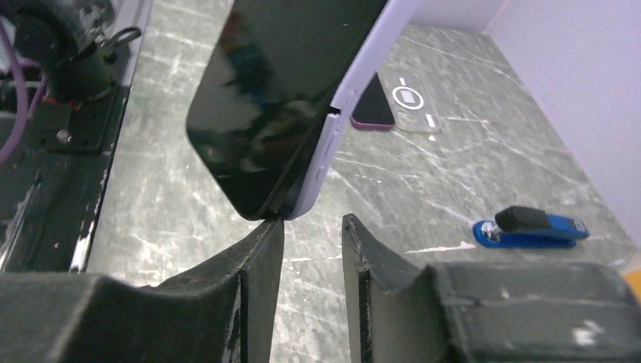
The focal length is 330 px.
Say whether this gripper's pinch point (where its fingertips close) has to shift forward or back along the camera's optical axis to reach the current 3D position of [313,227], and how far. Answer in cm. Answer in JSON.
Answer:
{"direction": "forward", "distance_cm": 23.3}

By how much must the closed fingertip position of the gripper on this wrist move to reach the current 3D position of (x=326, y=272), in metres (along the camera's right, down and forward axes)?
(0.006, 0.082, 0.207)

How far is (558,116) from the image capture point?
0.60 m

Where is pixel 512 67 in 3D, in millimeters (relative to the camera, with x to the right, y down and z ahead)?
(398, -240, 695)

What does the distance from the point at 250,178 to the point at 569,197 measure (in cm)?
55.6

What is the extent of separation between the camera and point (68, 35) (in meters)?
0.31

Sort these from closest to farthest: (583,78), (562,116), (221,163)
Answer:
(221,163) < (583,78) < (562,116)

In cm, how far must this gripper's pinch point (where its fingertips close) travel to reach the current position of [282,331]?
21.1

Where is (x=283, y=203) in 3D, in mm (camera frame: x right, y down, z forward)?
(-16, 9, 127)

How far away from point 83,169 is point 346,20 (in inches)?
14.92

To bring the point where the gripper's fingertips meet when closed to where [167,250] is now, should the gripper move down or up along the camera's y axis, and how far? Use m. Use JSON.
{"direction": "down", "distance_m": 0.053}

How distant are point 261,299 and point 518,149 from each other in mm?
572

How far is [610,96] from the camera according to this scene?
0.52 m

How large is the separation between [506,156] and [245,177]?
515 millimetres

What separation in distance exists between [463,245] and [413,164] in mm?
130

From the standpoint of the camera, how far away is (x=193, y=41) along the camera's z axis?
1.704ft

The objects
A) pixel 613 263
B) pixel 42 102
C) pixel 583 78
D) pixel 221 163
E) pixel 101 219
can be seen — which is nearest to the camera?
pixel 221 163

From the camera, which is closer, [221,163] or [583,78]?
[221,163]

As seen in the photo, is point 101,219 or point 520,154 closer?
point 101,219

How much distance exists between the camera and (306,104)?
110mm

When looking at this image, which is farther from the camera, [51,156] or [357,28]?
[51,156]

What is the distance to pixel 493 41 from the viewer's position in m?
0.74

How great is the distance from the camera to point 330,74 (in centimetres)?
10.4

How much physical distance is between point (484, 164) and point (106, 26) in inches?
20.70

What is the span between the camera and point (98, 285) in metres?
0.03

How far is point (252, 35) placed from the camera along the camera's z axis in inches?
4.99

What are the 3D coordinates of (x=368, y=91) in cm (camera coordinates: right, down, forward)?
(6.8, -14.3, 53.2)
